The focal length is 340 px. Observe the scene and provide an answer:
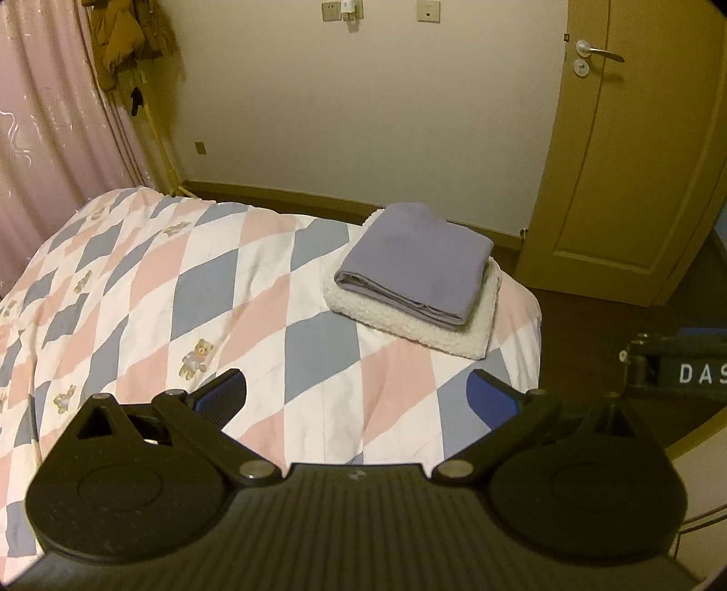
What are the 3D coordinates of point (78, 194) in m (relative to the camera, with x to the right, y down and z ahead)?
(-1.486, -0.517, 1.293)

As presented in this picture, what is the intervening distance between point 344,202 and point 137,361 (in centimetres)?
141.5

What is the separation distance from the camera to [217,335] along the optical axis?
59.3cm

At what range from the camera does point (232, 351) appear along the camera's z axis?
0.571 metres

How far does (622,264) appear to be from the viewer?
1094mm

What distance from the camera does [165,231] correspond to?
75.5 centimetres

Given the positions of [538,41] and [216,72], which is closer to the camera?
[538,41]

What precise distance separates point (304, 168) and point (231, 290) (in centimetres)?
125.2

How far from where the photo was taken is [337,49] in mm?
1155

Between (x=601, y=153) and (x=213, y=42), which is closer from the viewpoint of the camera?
(x=601, y=153)

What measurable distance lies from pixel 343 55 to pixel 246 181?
1036mm

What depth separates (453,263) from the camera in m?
0.512

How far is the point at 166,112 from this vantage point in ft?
5.515

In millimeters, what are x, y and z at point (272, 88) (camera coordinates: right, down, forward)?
(-411, -978, 1391)

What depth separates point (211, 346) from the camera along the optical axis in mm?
578

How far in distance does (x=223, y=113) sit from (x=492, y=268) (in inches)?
66.81

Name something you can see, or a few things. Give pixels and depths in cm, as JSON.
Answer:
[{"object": "diamond-patterned quilt", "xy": [204, 296], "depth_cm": 62.6}, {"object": "smooth grey folded garment", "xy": [416, 262], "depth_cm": 51.9}]

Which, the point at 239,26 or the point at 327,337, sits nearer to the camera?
the point at 327,337
